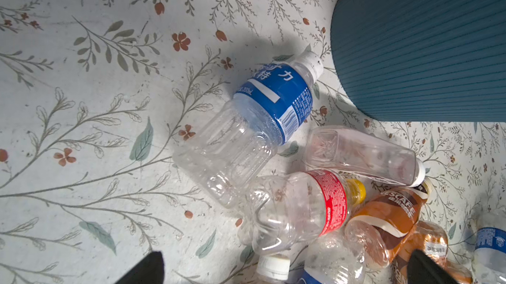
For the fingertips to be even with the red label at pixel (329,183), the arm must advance 0.133 m.
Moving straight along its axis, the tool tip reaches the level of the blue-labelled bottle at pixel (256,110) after 0.127 m.
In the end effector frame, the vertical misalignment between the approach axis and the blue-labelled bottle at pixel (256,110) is 0.006 m up.
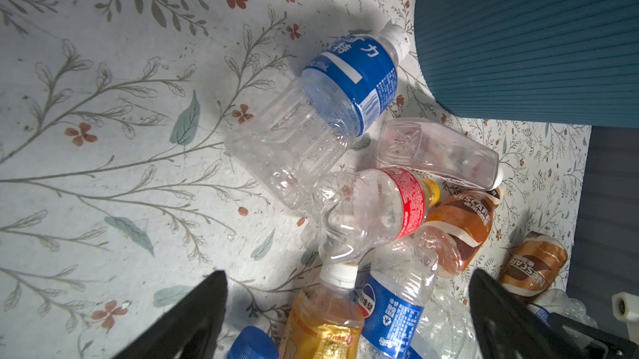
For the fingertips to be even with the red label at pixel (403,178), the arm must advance 0.118 m.
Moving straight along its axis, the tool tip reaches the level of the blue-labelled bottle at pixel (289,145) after 0.067 m.
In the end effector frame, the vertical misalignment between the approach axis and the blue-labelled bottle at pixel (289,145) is 0.023 m up.
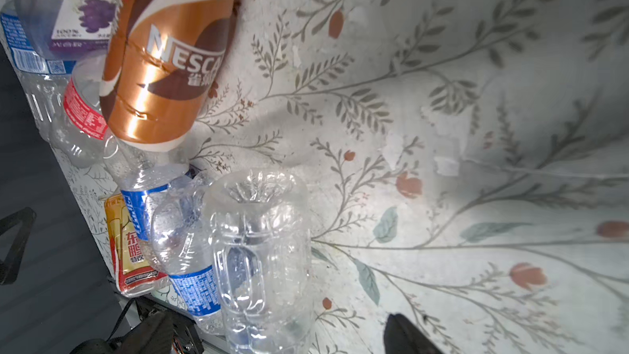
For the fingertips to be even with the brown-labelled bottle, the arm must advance 0.085 m.
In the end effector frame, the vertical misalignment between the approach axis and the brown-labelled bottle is 0.084 m up.
